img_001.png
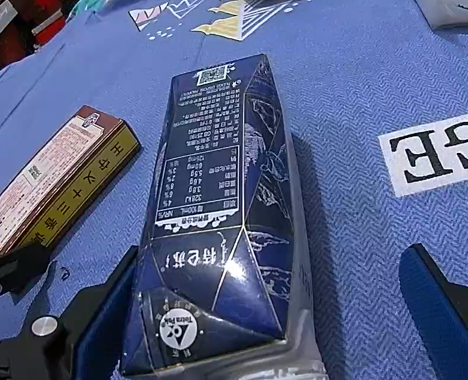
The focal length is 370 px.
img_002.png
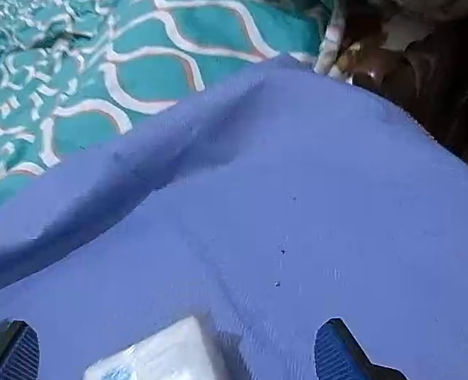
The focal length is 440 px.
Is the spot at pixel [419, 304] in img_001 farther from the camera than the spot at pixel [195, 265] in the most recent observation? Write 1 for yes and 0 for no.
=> 0
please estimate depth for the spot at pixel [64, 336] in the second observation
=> around 0.242 metres
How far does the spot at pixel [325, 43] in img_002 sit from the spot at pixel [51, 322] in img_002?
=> around 0.325 metres
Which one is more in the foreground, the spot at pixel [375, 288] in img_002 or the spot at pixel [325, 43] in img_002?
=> the spot at pixel [375, 288] in img_002
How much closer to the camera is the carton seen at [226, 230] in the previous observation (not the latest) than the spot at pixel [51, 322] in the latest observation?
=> 0.163 metres
